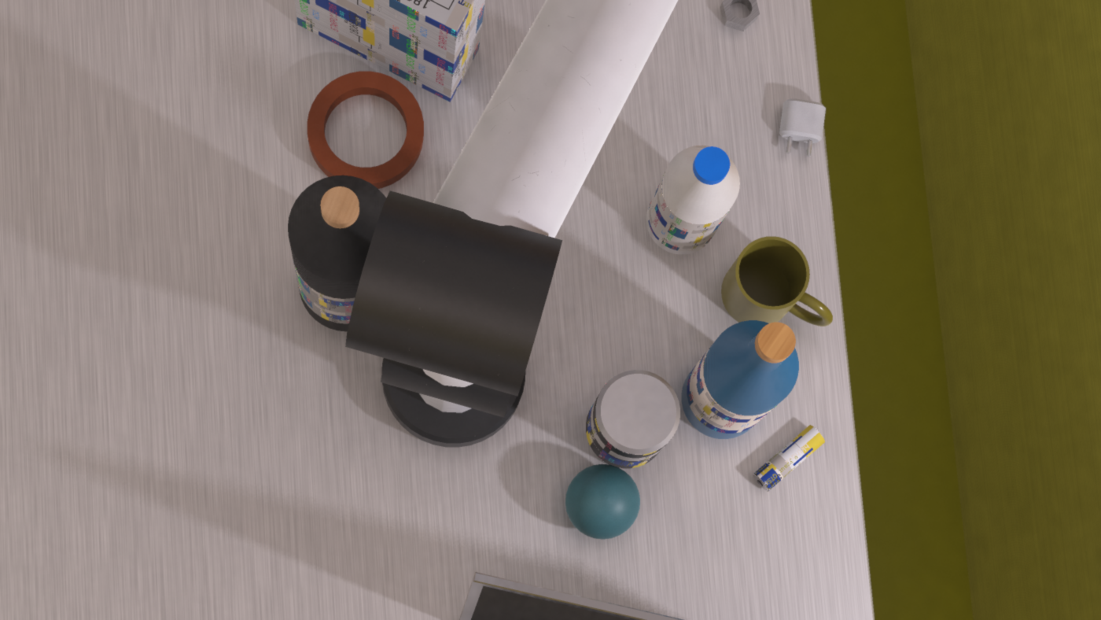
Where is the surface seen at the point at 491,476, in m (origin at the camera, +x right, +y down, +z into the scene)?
(-0.053, 0.150, 2.063)

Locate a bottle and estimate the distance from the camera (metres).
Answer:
[692, 199], 1.954 metres

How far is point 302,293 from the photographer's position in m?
2.016

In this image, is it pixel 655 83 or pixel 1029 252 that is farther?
pixel 1029 252

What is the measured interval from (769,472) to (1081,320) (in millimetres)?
582

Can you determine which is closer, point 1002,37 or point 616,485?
point 616,485

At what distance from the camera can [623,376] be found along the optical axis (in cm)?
197.7

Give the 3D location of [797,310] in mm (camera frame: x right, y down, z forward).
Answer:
(226, 0, 2085)

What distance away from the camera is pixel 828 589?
2.065m

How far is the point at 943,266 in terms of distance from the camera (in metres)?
3.054

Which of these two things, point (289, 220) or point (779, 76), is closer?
point (289, 220)

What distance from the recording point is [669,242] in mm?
2081

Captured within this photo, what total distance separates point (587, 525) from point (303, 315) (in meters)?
0.324

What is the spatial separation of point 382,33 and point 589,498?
45.0 cm

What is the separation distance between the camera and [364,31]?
204.6cm

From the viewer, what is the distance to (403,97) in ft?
6.886

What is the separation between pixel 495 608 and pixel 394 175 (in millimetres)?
424

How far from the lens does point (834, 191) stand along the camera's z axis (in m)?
3.112
